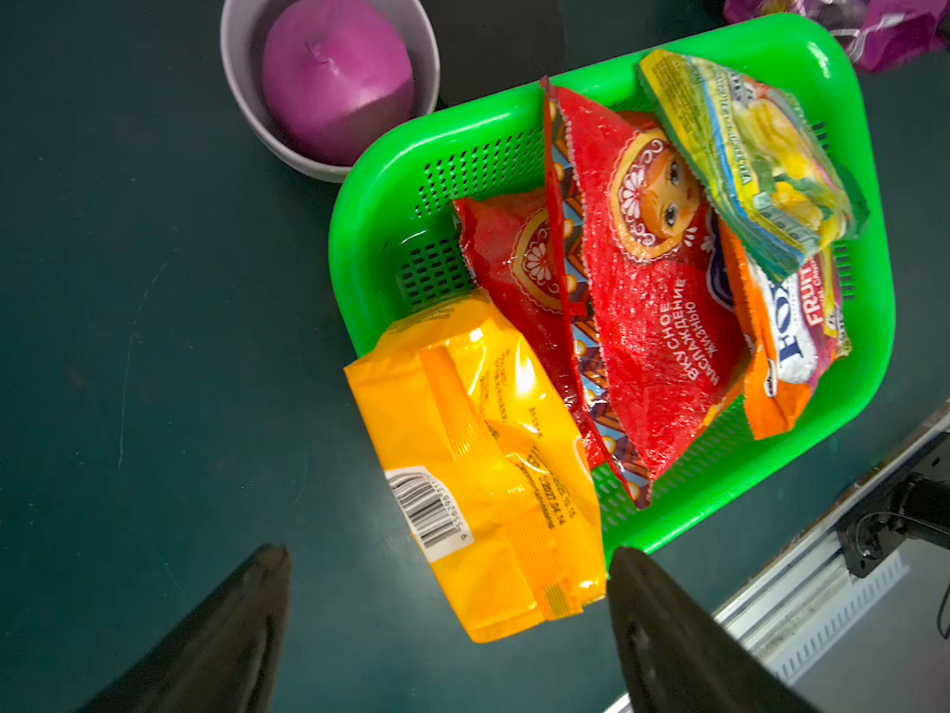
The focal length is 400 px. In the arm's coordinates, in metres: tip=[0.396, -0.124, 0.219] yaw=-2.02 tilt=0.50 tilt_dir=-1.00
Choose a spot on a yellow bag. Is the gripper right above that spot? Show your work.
Yellow bag: at (477, 456)
Going straight down, the gripper lands at: (403, 471)
Gap right in the image ~ 0.026 m
Gap up in the image ~ 0.007 m
Image right, in the arm's axes = (cos(yaw), sin(yaw)) = (cos(-2.02), sin(-2.02)) = (-0.434, -0.901)
Image up, in the arm's axes = (-sin(yaw), cos(yaw)) = (0.901, -0.434)
Move = gap right * image right + gap up * image up = 0.026 * (-0.434, -0.901) + 0.007 * (0.901, -0.434) = (-0.005, -0.026) m
Target = tip + move = (0.396, -0.124) + (-0.005, -0.026) = (0.391, -0.150) m
Length of the move = sqrt((-0.005)**2 + (-0.026)**2) = 0.026 m
Lined up (within 0.02 m)? 0.026 >= 0.02, so no
